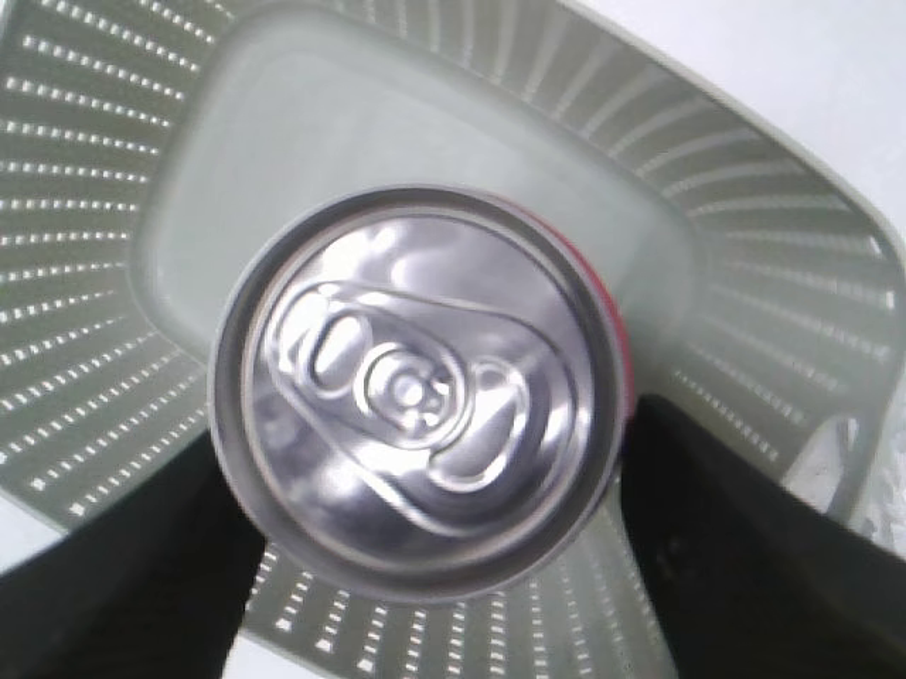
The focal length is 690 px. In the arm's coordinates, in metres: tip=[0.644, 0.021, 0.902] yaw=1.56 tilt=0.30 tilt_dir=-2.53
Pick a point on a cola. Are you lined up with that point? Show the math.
Cola: pixel (418, 396)
Spot straight below the gripper: (449, 459)
Gap right in the picture ≈ -0.001 m
Gap up in the picture ≈ 0.018 m
Picture right, in the arm's axes = (cos(yaw), sin(yaw)) = (cos(1.56), sin(1.56)) = (0.011, 1.000)
Picture up, in the arm's axes = (-sin(yaw), cos(yaw)) = (-1.000, 0.011)
Move = gap right × picture right + gap up × picture up = -0.001 × (0.011, 1.000) + 0.018 × (-1.000, 0.011) = (-0.018, -0.001) m
Goal = tip + move = (0.644, 0.021) + (-0.018, -0.001) = (0.626, 0.020) m
Length of the move = √((-0.018)² + (-0.001)²) = 0.018 m
Lined up (within 0.02 m)? 0.018 < 0.02, so yes
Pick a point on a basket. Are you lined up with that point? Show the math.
Basket: pixel (736, 283)
Spot straight below the gripper: (449, 459)
Gap right in the picture ≈ 0.068 m
Gap up in the picture ≈ 0.019 m
Picture right, in the arm's axes = (cos(yaw), sin(yaw)) = (cos(1.56), sin(1.56)) = (0.011, 1.000)
Picture up, in the arm's axes = (-sin(yaw), cos(yaw)) = (-1.000, 0.011)
Move = gap right × picture right + gap up × picture up = 0.068 × (0.011, 1.000) + 0.019 × (-1.000, 0.011) = (-0.018, 0.068) m
Goal = tip + move = (0.644, 0.021) + (-0.018, 0.068) = (0.626, 0.089) m
Length of the move = √((-0.018)² + 0.068²) = 0.070 m
Lined up (within 0.02 m)? 0.070 ≥ 0.02, so no
